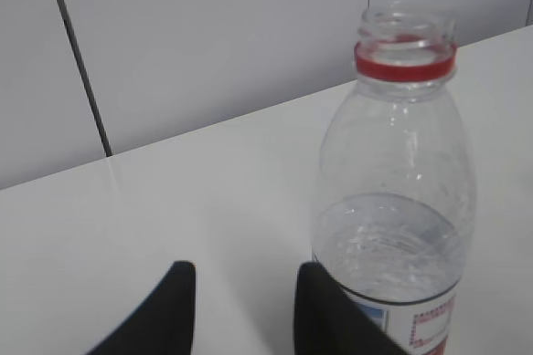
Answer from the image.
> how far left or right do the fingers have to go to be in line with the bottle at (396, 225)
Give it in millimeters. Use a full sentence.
The lateral shift required before the jaws line up with the bottle at (396, 225) is 52 mm right.
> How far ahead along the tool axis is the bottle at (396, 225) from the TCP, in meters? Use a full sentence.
Looking down the gripper's axis, the fingertips are behind the bottle at (396, 225) by 0.040 m.
